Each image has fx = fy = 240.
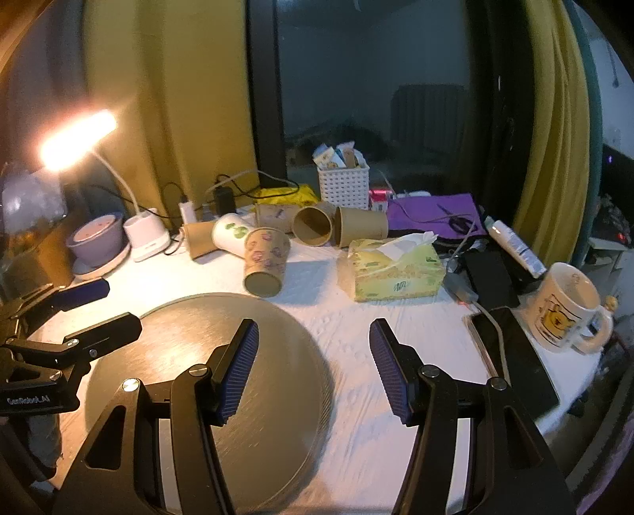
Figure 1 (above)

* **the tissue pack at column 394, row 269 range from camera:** 286 mm
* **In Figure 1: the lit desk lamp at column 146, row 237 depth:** 454 mm
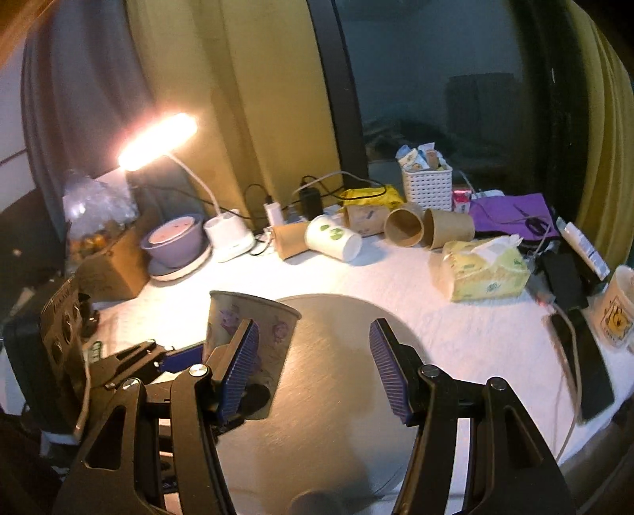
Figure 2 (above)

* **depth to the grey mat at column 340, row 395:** 226 mm
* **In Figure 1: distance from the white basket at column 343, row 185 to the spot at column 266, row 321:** 296 mm
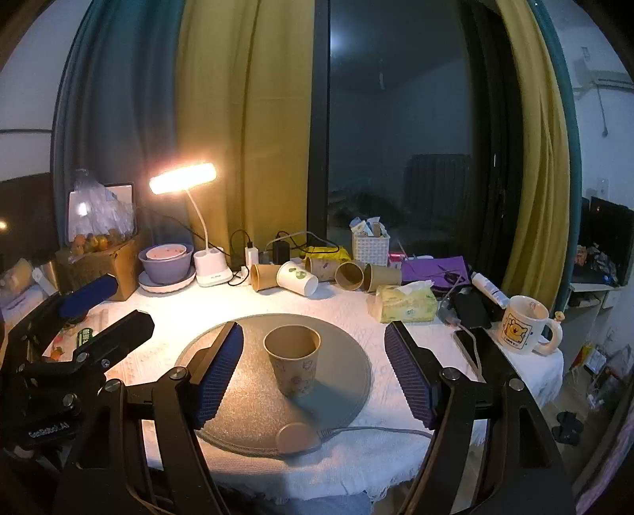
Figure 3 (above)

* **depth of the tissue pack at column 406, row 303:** 448 mm
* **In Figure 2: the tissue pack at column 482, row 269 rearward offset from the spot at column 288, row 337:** 102 mm
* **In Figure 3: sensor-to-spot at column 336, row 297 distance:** 573 mm
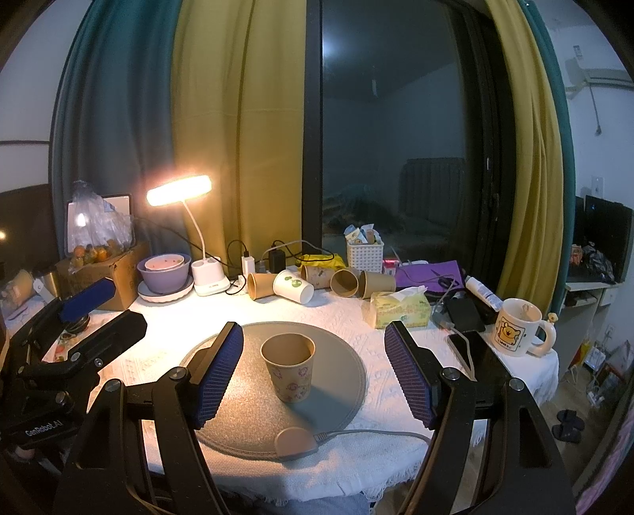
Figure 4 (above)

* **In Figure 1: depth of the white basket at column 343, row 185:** 456 mm
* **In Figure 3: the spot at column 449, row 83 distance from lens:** 730 mm
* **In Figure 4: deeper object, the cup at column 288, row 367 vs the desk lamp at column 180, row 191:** The desk lamp
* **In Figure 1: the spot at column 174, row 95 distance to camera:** 339 mm
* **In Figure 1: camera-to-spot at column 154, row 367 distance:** 228 mm
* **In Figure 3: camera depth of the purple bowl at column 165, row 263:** 533 mm
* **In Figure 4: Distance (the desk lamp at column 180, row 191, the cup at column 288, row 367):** 430 mm
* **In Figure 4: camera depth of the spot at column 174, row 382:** 64 mm
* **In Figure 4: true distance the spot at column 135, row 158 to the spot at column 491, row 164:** 1375 mm
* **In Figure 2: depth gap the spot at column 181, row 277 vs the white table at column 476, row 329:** 240 mm
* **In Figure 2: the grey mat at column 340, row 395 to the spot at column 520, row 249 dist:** 375 mm
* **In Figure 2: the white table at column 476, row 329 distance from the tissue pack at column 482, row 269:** 76 mm
